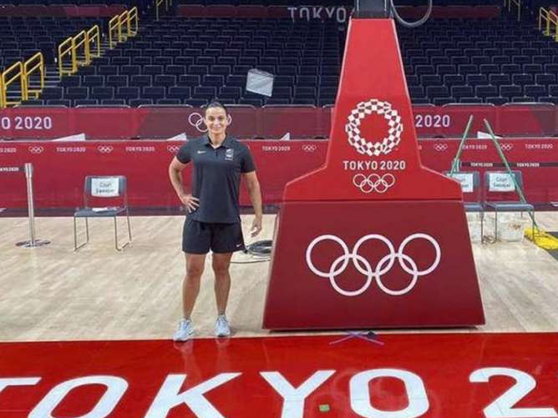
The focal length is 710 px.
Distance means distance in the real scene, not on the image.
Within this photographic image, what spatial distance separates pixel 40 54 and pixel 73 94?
394cm

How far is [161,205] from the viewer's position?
12.2 m

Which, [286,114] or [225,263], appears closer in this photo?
[225,263]

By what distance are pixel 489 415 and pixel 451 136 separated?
11.2 m

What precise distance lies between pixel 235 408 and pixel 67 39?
19940mm

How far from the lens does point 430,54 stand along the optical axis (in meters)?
20.9

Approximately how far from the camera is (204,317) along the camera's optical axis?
20.9 ft

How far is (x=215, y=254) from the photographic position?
5.55m

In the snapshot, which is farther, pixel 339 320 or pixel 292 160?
pixel 292 160

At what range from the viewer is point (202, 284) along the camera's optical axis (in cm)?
749

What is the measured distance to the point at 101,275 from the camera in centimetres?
795

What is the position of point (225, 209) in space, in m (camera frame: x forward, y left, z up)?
(5.35, 0.41, 0.00)

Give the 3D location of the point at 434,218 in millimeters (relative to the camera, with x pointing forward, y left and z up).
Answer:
(5727, -1265, -75)

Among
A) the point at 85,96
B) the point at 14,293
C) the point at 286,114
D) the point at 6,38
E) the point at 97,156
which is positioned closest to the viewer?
the point at 14,293

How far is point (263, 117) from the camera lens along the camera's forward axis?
579 inches

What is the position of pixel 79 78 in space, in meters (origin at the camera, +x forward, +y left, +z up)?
(18.93, 5.33, 3.51)

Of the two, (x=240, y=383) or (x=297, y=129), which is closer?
(x=240, y=383)

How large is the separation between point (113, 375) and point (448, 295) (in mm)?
2732

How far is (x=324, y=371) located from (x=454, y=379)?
91cm

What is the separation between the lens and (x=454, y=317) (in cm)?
584

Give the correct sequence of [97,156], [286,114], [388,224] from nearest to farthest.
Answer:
[388,224], [97,156], [286,114]

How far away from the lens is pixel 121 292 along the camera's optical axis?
23.8 ft

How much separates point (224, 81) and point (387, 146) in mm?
13456
